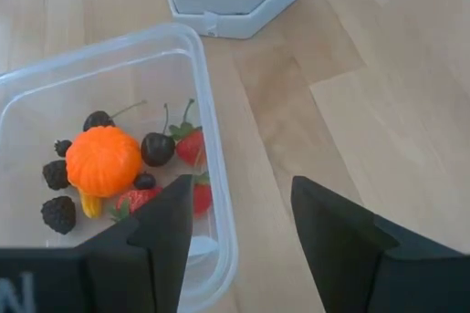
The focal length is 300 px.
Q: Compute the lateral displacement of the tupperware @ (x=35, y=103) from the center of the fingertips. Reply in plain English.
A: Should be 0.141 m to the left.
Q: Please report the up or down distance, in the wrist camera image, between the gripper's pointing line and the tupperware @ (x=35, y=103). Reply in plain English.
A: Roughly 0.010 m up.
Q: Would the strawberry @ (x=203, y=193) remain out ahead of the end effector after it moves 0.2 m forward? True or false?
A: False
